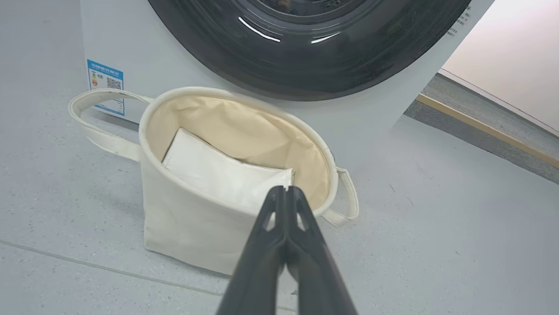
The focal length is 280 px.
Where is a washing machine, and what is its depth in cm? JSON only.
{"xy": [328, 38], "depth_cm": 45.1}
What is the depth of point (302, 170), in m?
0.552
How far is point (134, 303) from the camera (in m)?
0.430
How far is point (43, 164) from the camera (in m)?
0.519
